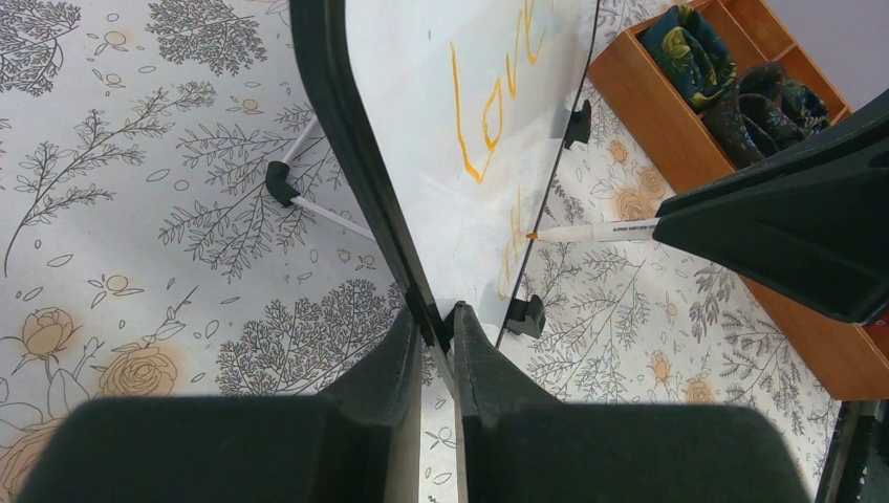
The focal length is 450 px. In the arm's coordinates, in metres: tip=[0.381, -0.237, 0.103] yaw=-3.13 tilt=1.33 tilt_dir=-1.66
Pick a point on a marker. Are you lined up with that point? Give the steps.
Marker: at (612, 231)
Spot straight below the gripper: (370, 365)
Gap right in the picture ≈ 0.097 m
Gap up in the picture ≈ 0.059 m
Picture right, in the arm's axes = (cos(yaw), sin(yaw)) = (cos(-3.13), sin(-3.13)) = (-1.000, -0.012)
Picture up, in the arm's axes = (-sin(yaw), cos(yaw)) = (0.012, -1.000)
Move = gap right × picture right + gap up × picture up = 0.097 × (-1.000, -0.012) + 0.059 × (0.012, -1.000) = (-0.096, -0.060) m
Goal = tip + move = (0.381, -0.237) + (-0.096, -0.060) = (0.285, -0.297) m
Distance to move = √((-0.096)² + (-0.060)²) = 0.113 m
Lined up (within 0.02 m)? 0.113 ≥ 0.02, so no
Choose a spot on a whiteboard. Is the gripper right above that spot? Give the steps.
Whiteboard: at (468, 65)
Spot straight below the gripper: (370, 365)
Gap right in the picture ≈ -0.016 m (measured in the arm's xy plane; from this camera angle, the point appears right of the landing spot)
Gap up in the picture ≈ 0.045 m
Picture right, in the arm's axes = (cos(yaw), sin(yaw)) = (cos(-3.13), sin(-3.13)) = (-1.000, -0.012)
Picture up, in the arm's axes = (-sin(yaw), cos(yaw)) = (0.012, -1.000)
Move = gap right × picture right + gap up × picture up = -0.016 × (-1.000, -0.012) + 0.045 × (0.012, -1.000) = (0.017, -0.045) m
Goal = tip + move = (0.381, -0.237) + (0.017, -0.045) = (0.398, -0.282) m
Distance to move = √(0.017² + (-0.045)²) = 0.048 m
Lined up (within 0.02 m)? 0.048 ≥ 0.02, so no
